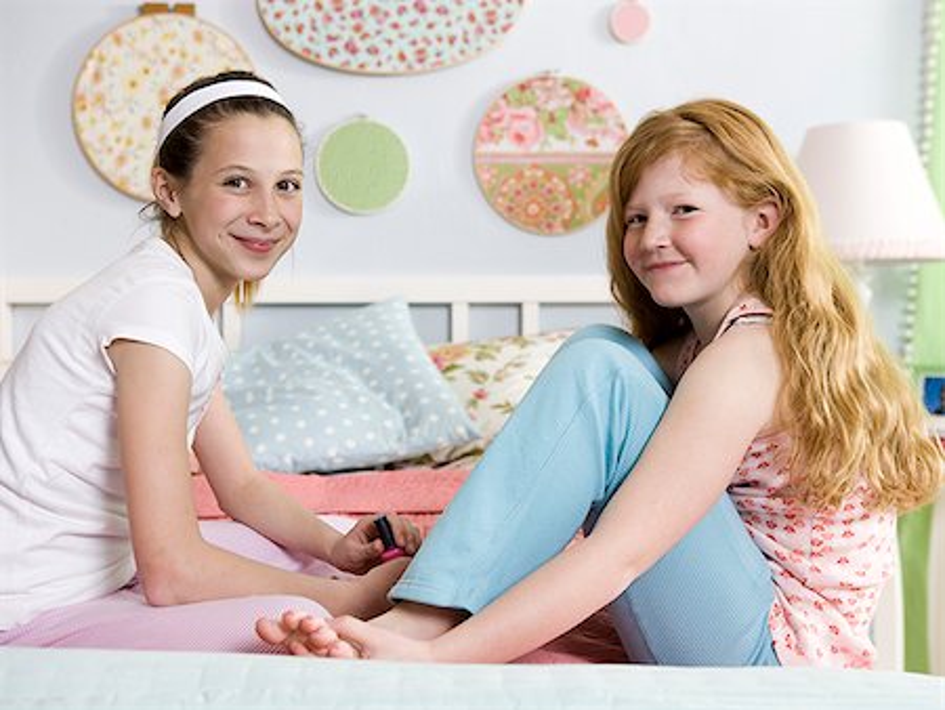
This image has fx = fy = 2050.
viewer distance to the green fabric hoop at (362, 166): 12.9 feet.
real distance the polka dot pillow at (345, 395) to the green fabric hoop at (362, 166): 2.0 feet.
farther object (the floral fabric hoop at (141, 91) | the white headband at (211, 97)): The floral fabric hoop.
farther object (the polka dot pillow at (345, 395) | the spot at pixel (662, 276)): The polka dot pillow at (345, 395).
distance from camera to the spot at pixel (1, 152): 12.9 feet.
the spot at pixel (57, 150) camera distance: 12.9 feet.
